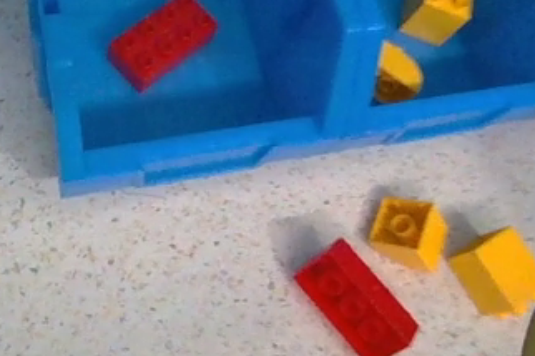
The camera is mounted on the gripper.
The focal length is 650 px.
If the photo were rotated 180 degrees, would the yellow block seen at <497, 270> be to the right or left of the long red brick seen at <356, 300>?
Left
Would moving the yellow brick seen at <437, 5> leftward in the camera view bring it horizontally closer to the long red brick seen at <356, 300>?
Yes
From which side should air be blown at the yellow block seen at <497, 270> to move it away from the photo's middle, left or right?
Left
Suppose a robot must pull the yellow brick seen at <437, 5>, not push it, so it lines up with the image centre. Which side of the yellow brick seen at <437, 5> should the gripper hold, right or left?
Left
